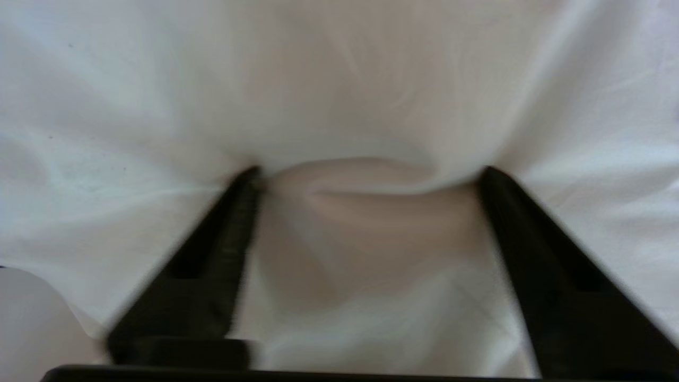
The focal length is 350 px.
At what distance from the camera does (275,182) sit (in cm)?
12.0

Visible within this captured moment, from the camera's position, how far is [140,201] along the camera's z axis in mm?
128
